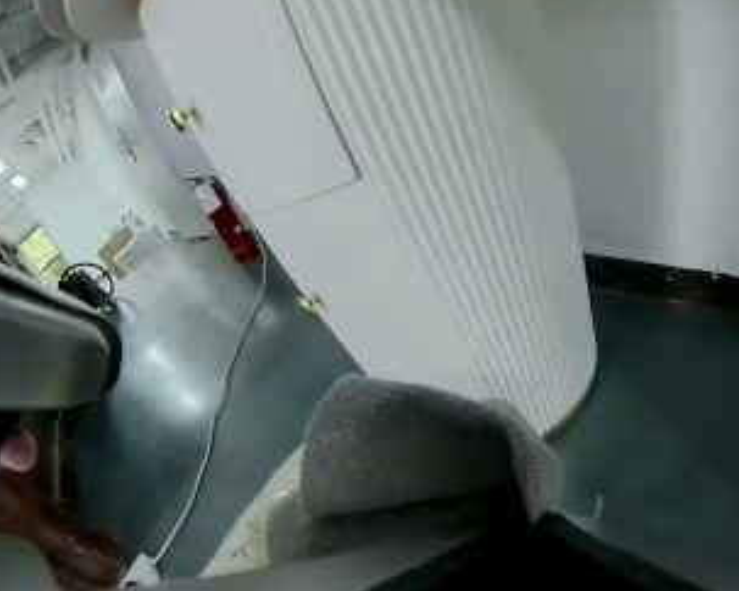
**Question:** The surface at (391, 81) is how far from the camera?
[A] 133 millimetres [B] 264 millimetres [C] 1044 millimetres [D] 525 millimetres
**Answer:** B

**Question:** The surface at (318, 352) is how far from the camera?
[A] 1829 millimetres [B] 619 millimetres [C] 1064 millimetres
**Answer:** C

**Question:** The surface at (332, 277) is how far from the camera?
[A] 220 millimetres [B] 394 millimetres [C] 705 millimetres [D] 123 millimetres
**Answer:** B

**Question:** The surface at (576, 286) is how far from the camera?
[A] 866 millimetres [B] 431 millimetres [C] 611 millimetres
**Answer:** B

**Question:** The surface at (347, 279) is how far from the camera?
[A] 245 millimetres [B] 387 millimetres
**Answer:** B

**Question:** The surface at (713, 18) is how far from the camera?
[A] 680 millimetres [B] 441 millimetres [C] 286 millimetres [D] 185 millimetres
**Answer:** C

